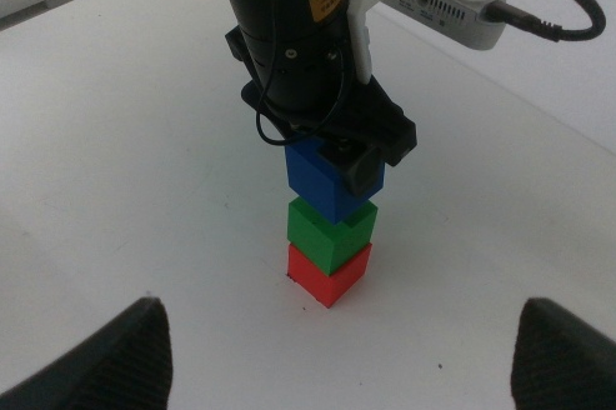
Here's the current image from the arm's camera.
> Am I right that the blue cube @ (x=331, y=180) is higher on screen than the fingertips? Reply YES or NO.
YES
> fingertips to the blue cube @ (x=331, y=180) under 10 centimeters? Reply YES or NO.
NO
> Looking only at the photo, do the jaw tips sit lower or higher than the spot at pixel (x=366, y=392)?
higher
